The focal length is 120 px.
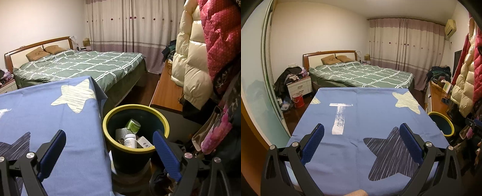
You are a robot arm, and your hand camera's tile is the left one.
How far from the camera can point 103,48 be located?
320.4 cm

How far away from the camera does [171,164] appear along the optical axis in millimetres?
72

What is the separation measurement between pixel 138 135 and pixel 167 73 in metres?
0.990

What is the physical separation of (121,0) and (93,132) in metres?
3.386

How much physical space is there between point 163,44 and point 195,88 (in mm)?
2686

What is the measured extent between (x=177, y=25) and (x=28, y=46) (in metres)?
3.515

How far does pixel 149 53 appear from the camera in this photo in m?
2.780

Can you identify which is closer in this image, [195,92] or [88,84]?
[195,92]

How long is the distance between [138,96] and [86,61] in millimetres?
1049

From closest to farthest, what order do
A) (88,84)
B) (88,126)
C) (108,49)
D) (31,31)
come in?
(88,126), (88,84), (31,31), (108,49)

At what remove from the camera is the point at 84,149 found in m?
0.247

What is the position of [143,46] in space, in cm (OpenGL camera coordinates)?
(59.9, 130.1, -277.3)

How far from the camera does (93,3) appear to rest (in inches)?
102.90

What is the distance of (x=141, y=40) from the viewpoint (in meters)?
2.716

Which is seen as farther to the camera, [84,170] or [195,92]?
[195,92]

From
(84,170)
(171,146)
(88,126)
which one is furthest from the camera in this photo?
(88,126)

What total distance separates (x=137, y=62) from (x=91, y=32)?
7.315 ft

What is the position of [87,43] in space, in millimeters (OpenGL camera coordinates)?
(-1021, 1740, -3336)

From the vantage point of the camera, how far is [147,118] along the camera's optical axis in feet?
1.577

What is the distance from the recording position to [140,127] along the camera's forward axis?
0.507 m

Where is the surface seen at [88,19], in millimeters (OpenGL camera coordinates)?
(-926, 2445, -2932)

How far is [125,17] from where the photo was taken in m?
2.565

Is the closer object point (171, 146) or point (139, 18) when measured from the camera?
point (171, 146)
